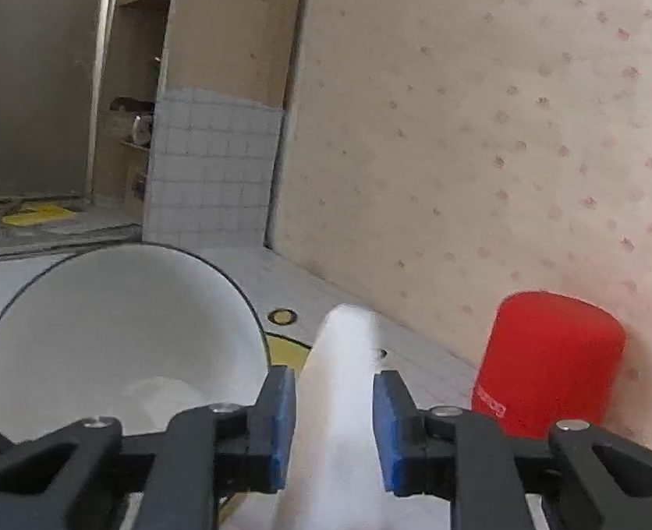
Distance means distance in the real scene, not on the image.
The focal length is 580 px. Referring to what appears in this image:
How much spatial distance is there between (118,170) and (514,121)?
1.667 ft

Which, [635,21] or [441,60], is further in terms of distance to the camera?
[441,60]

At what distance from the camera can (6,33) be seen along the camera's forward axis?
0.55 m

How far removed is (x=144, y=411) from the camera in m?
0.22

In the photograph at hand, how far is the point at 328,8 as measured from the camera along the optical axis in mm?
510

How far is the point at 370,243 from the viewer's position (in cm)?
49.4

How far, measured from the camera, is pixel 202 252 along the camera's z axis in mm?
570

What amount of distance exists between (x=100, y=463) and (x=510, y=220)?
0.35 metres

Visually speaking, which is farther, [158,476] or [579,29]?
[579,29]

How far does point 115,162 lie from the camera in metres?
0.69

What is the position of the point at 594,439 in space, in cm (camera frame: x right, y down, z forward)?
(4.4, 2.9, 8.4)

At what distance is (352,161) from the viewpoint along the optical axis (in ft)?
1.66

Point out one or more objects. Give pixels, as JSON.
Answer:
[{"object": "white cloth", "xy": [338, 407]}]

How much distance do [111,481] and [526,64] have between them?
35.6cm

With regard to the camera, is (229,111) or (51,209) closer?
(229,111)

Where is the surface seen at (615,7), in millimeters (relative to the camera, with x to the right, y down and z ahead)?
(173, -153, 290)

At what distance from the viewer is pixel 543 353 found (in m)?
0.28

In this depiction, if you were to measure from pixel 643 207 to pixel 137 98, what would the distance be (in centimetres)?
59.9
